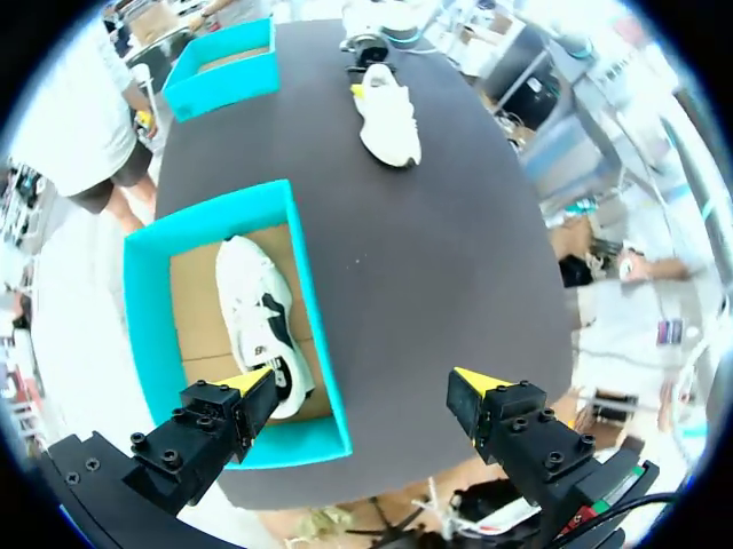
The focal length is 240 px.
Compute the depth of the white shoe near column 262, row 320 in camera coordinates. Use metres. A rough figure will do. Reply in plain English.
The white shoe near column 262, row 320 appears at a camera distance of 0.31 metres.

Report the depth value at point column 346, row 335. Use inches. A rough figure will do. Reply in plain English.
Point column 346, row 335 is at a depth of 16 inches.

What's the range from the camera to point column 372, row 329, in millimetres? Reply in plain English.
From the lens, point column 372, row 329 is about 422 millimetres away.

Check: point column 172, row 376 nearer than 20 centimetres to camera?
no

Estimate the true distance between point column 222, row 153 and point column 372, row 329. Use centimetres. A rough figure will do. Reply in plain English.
The distance from point column 222, row 153 to point column 372, row 329 is 50 centimetres.

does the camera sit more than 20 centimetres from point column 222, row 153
yes

